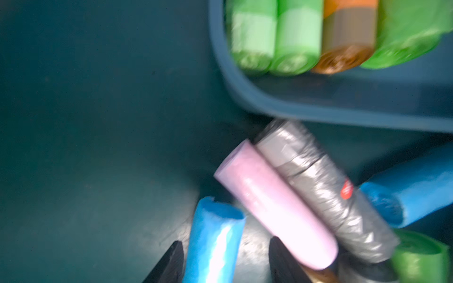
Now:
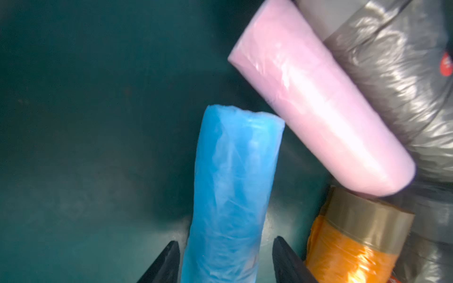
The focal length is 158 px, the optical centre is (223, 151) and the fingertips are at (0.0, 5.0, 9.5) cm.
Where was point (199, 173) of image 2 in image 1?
[191, 246]
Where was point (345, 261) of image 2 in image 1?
out of view
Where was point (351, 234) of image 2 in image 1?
out of view
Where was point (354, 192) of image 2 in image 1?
[302, 265]
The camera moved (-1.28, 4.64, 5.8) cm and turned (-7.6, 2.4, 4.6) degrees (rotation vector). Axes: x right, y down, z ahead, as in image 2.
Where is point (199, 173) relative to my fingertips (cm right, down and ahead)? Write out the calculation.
In image 1: (191, 246)
Lens distortion: small, but non-square pixels can throw off triangulation
Depth by eye ≈ 8.5 cm
Right of the camera = (x - centre x) * depth / focal length = (199 - 223) * 8.5 / 158 = -1.3 cm
Down from the camera = (y - centre y) * depth / focal length = (173 - 151) * 8.5 / 158 = 1.2 cm
Offset = (right, down, depth) - fingertips = (-1.3, 1.2, 8.5) - (0.0, 5.0, 9.5) = (-1.3, -3.8, -1.0) cm
Would closing now pinch that exact spot? no
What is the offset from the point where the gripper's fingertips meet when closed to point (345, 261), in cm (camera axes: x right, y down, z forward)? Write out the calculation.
In image 1: out of view, so can't triangulate
Depth by eye ≈ 10.8 cm
Right of the camera ≈ 8.4 cm
Down from the camera ≈ 7.0 cm
Offset = (right, down, depth) - fingertips = (8.4, 7.0, 10.8) - (0.0, 5.0, 9.5) = (8.4, 2.0, 1.3) cm
Would closing now pinch that exact spot? no
